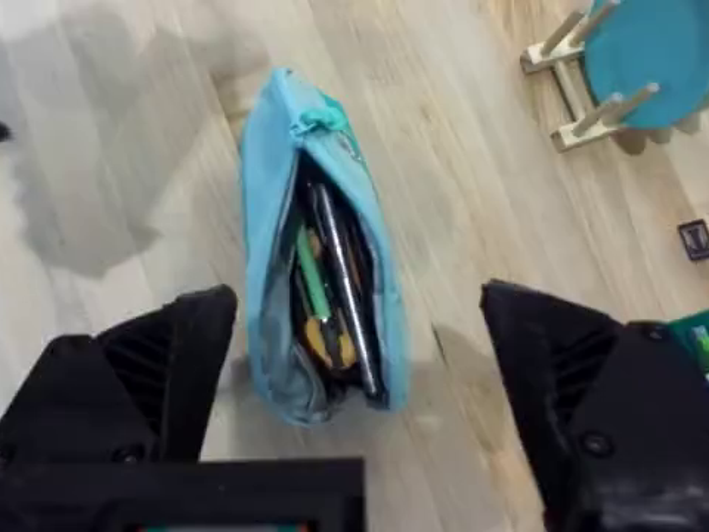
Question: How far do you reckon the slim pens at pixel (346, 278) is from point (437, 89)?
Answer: 0.177 metres.

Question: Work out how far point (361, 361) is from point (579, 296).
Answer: 0.179 metres.

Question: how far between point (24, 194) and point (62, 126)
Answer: 0.056 metres.

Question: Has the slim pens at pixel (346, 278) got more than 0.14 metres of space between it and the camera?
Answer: Yes.

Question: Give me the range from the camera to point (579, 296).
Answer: 0.405 metres.

